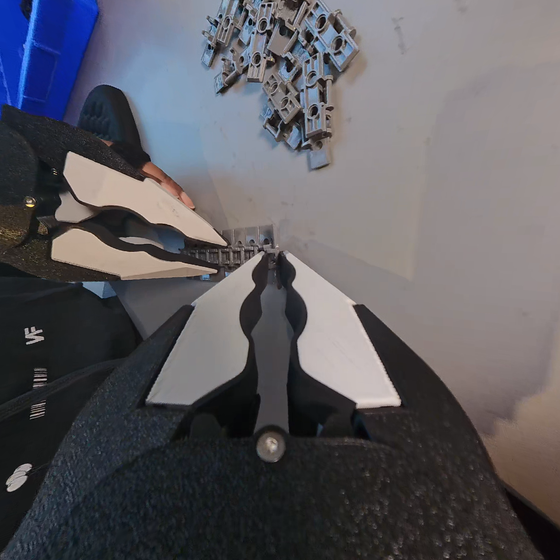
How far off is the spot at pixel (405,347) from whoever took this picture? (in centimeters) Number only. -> 8.0
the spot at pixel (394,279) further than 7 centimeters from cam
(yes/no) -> Yes
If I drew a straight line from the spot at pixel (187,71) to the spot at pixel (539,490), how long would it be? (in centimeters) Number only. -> 31.7
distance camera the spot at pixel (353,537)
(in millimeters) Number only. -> 41
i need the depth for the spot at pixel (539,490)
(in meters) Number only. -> 0.103
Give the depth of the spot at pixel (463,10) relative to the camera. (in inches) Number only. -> 4.0
